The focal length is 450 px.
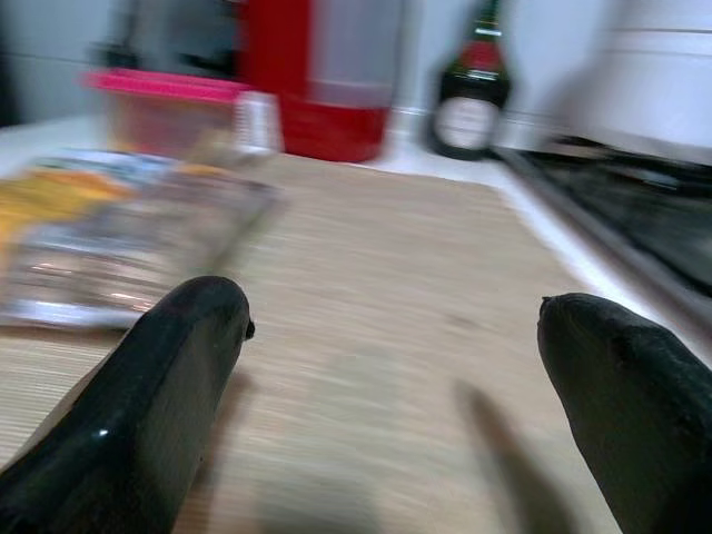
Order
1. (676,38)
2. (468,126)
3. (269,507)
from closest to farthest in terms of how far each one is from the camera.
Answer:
(269,507), (676,38), (468,126)

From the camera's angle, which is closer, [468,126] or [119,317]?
[119,317]

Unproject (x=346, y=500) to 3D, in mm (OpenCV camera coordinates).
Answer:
(-2, 55, 104)

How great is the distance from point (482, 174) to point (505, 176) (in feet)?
0.084

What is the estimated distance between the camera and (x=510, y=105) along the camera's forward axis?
50.9 centimetres

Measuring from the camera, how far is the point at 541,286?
22.2cm

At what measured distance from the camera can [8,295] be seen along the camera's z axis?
125 mm

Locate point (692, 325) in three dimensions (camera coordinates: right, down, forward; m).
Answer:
(0.147, 0.028, 0.198)

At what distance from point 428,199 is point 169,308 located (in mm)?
283

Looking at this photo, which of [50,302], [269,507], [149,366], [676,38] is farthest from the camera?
[676,38]

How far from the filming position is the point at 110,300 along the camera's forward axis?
0.431 feet

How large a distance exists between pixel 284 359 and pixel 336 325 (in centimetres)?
2.8

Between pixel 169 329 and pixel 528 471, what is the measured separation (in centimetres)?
9.7

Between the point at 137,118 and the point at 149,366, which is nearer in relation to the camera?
the point at 149,366

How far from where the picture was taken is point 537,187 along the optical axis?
1.315ft

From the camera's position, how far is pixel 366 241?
245mm

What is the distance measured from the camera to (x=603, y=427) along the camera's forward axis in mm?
76

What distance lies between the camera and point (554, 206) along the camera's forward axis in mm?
359

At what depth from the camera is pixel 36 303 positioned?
0.413ft

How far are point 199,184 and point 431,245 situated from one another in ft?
0.420

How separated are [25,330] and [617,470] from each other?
15.4 centimetres

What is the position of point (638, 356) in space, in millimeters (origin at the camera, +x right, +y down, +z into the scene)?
(43, 15, 69)

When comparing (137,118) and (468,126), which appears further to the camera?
(468,126)
